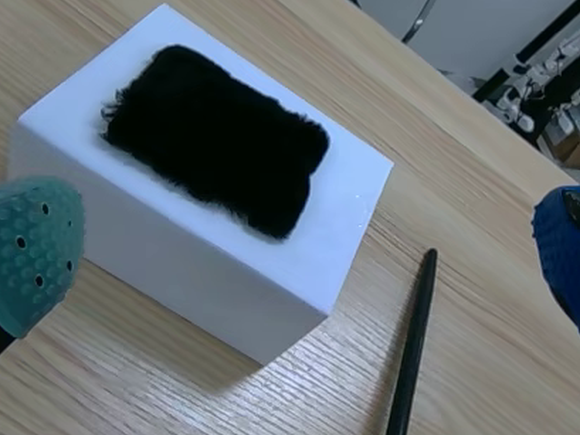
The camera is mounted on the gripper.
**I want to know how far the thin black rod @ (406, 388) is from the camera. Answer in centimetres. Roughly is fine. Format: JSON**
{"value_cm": 31}

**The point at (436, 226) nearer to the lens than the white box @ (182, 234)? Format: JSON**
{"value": false}

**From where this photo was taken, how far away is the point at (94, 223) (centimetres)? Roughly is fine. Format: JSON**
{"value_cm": 26}

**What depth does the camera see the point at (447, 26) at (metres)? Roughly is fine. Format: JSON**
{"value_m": 1.56}

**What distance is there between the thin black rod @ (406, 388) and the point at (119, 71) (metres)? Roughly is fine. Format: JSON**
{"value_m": 0.22}

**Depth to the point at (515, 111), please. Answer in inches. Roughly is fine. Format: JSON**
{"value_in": 60}

